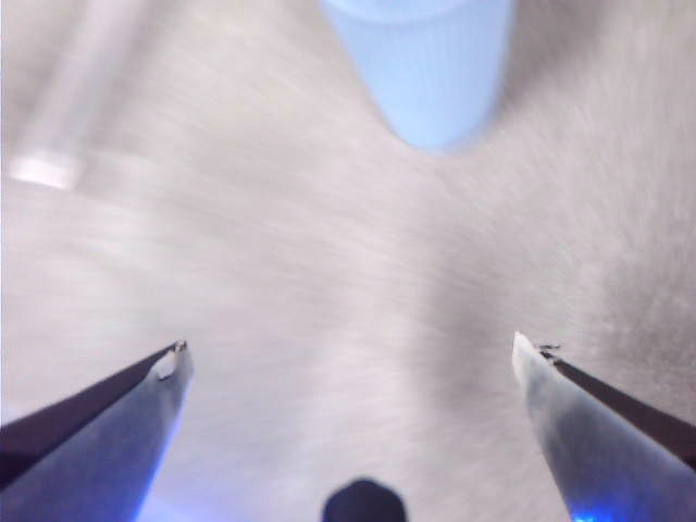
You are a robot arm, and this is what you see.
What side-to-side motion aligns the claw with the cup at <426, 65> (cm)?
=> 2.9 cm to the right.
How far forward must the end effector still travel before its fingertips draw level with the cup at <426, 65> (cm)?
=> 10.2 cm.
